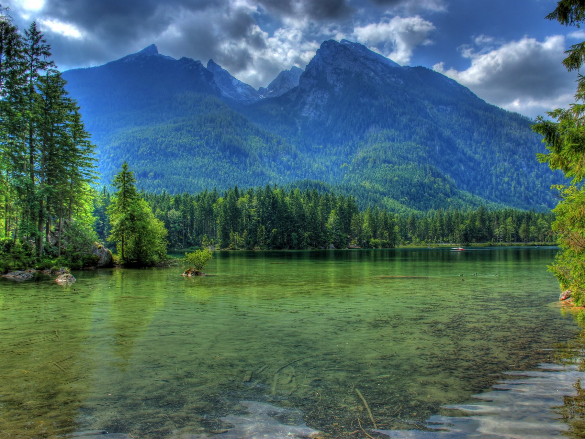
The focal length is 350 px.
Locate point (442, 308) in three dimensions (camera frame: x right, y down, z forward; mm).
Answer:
(8218, 4863, 18570)

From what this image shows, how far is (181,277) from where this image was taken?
36224mm

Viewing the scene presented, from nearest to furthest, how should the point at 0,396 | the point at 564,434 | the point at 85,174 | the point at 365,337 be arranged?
the point at 564,434 < the point at 0,396 < the point at 365,337 < the point at 85,174

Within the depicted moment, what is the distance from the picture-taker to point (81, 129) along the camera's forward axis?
144ft

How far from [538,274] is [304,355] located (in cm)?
3884

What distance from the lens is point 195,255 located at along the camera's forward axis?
40.4 meters

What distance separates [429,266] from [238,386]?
48.3 metres

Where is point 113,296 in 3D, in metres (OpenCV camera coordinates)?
(-11.57, 4.98, 22.91)

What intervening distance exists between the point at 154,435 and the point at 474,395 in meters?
6.54

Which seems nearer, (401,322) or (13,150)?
(401,322)

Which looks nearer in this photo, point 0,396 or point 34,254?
point 0,396

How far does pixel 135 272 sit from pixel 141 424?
39322mm

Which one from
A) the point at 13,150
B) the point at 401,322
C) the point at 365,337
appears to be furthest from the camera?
the point at 13,150

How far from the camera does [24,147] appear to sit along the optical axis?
37434mm

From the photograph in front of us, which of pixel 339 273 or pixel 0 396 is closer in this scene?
pixel 0 396

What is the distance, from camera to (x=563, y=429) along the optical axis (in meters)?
5.86

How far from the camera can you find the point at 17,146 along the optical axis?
37.5 meters

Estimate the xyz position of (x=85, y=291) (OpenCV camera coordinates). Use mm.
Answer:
(-14518, 5068, 24851)

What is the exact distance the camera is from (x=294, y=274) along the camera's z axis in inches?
1568

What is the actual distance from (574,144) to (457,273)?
34.2 metres

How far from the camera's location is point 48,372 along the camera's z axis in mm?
9118

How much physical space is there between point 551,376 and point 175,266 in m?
49.0

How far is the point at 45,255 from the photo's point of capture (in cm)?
3941
